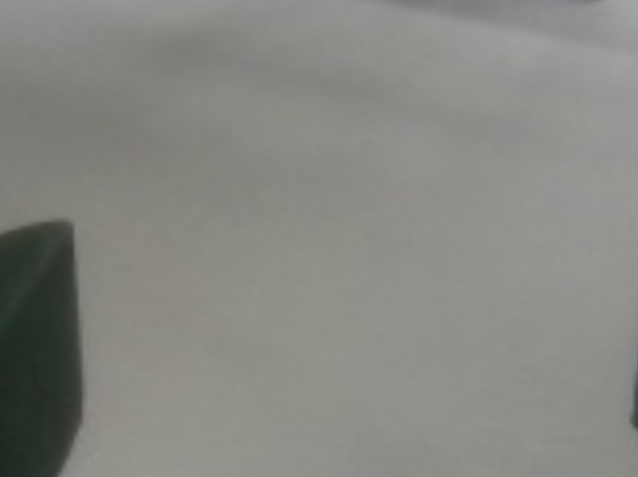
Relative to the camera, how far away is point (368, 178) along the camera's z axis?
0.815ft

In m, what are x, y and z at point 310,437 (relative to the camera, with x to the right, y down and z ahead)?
(-0.002, 0.042, 0.190)

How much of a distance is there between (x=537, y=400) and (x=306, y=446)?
0.049m

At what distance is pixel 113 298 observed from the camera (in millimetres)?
228

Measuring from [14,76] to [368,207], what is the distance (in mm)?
154

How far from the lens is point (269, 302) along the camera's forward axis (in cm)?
22.0

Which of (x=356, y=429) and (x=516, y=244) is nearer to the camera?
(x=356, y=429)

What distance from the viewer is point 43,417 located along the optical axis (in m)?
0.084

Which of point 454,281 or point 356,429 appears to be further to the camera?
point 454,281

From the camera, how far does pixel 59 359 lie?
0.294ft

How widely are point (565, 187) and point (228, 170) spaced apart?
0.309 feet

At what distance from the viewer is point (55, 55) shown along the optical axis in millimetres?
323

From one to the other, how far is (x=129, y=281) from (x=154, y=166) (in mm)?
48

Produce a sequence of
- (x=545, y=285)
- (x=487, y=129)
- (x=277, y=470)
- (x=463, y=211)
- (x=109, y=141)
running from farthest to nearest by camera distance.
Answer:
(x=109, y=141)
(x=487, y=129)
(x=463, y=211)
(x=545, y=285)
(x=277, y=470)

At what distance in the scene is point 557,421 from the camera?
7.25 inches

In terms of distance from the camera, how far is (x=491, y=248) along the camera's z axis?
22.3 cm

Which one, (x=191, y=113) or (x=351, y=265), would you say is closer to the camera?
(x=351, y=265)

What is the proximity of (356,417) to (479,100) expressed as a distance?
4.57 inches

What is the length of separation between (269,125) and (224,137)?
0.047ft

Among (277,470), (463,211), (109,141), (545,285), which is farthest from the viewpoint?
(109,141)

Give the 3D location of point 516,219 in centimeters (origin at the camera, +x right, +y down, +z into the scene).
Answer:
(5.0, -0.5, 22.9)

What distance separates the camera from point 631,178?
23.3cm

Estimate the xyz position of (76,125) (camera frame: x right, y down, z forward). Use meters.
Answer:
(-0.080, -0.037, 0.289)
